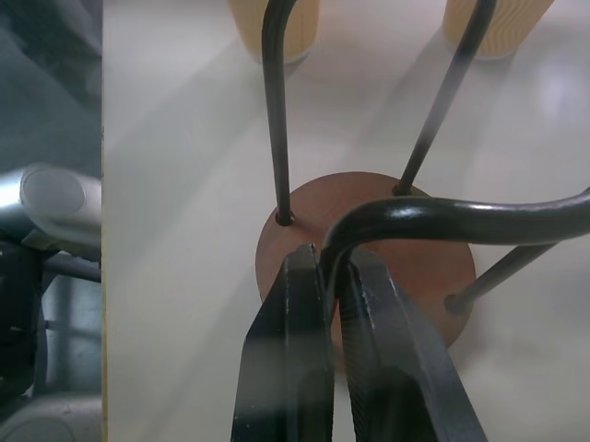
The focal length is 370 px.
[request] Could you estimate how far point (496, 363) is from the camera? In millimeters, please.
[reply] Maybe 173 millimeters.
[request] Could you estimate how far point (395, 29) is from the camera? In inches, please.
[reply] 10.3 inches, roughly.
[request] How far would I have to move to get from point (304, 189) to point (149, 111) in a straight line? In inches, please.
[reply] ~5.2 inches
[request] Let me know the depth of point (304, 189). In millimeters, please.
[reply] Estimated at 202 millimeters.
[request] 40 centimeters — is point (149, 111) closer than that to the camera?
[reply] yep
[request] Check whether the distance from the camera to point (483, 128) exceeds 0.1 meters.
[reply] yep
